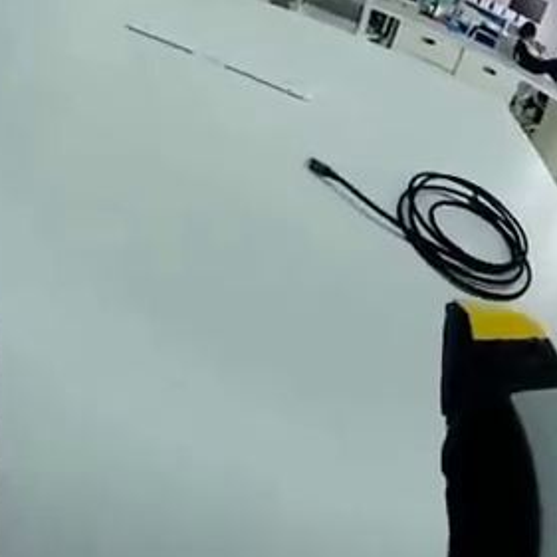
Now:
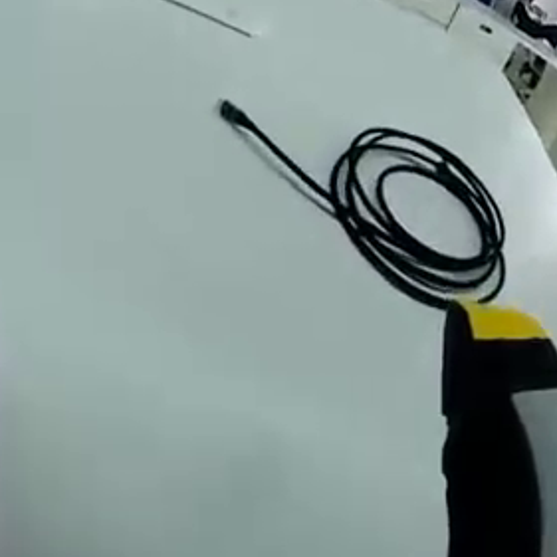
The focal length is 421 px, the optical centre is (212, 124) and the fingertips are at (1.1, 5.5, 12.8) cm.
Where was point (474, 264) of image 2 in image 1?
[507, 268]
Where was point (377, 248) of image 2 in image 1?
[441, 261]
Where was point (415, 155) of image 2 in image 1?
[452, 192]
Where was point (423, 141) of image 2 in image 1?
[457, 180]
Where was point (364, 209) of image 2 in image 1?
[425, 232]
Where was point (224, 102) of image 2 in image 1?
[312, 159]
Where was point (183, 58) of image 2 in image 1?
[264, 123]
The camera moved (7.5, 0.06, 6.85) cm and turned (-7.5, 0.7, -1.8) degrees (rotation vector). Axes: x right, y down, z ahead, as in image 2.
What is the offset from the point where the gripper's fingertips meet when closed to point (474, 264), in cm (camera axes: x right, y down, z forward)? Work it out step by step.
Match in image 1: (507, 268)
Lens distortion: too large to triangulate
Estimated depth ≈ 23.2 cm
Right of the camera ≈ 17.7 cm
Down from the camera ≈ 9.5 cm
From the fingertips = (right, down, depth) − fingertips = (17.7, 9.5, 23.2) − (1.1, 5.5, 12.8) = (16.6, 4.0, 10.4) cm
Between the fingers? no
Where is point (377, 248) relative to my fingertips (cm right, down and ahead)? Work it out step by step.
Match in image 1: (441, 261)
Lens distortion: too large to triangulate
Estimated depth ≈ 23.1 cm
Right of the camera ≈ 9.9 cm
Down from the camera ≈ 7.5 cm
From the fingertips = (right, down, depth) − fingertips = (9.9, 7.5, 23.1) − (1.1, 5.5, 12.8) = (8.8, 2.0, 10.3) cm
Between the fingers? no
